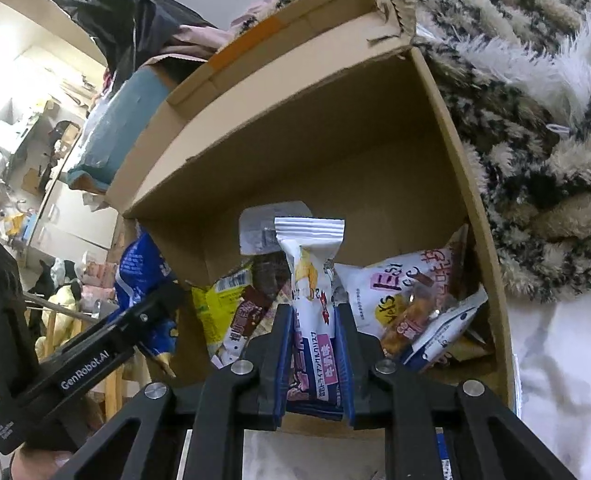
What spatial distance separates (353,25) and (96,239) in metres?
2.735

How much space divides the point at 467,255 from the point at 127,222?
290 mm

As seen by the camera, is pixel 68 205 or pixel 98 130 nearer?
pixel 98 130

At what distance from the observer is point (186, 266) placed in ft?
0.976

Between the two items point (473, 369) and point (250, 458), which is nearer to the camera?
point (473, 369)

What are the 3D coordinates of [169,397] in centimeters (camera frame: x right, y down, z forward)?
(-3.4, 4.2, 6.3)

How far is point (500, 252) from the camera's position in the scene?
5.97 inches

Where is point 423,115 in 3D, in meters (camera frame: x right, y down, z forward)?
(0.088, -0.087, 0.171)

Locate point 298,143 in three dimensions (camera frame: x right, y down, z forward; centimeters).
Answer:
(0.2, -6.7, 19.1)

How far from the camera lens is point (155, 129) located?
30.7cm

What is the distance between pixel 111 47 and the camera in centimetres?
65.8

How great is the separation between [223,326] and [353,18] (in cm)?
32.2

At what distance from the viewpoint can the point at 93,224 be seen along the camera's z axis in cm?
217.9

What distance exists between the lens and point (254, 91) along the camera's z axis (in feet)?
0.649

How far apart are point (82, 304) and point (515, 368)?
2355mm

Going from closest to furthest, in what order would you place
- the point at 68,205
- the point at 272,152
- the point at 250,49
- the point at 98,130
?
the point at 272,152 → the point at 250,49 → the point at 98,130 → the point at 68,205

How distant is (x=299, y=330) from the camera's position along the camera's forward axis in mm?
103

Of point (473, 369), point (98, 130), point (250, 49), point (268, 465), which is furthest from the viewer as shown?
point (98, 130)

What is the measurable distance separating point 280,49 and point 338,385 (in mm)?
310

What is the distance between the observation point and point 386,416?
0.060m

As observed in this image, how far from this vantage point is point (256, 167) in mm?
216

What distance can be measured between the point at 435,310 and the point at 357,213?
0.104m

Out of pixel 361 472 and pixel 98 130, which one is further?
pixel 98 130
